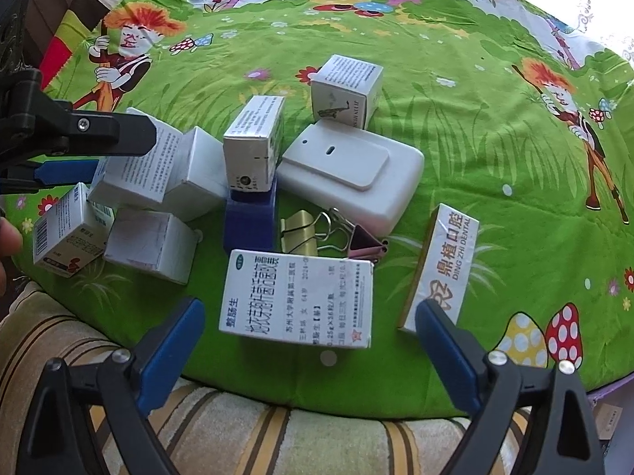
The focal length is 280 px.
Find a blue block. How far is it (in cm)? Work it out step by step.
Location: (250, 219)
Endpoints: (224, 215), (275, 215)
Apparent span = 275 - 224 = 51 px
Physical span: about 2.9 cm
Distance from the camera = focal length * physical span / apparent span = 280 * 2.9 / 51 = 15.9 cm
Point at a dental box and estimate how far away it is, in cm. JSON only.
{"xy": [441, 269], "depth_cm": 14.1}
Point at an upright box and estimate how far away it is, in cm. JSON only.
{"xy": [255, 147], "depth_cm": 13.0}
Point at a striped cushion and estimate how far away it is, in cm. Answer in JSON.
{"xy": [307, 444], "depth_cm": 9.8}
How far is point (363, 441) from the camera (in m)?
0.102
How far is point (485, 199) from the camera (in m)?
0.173
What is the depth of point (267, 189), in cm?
14.7
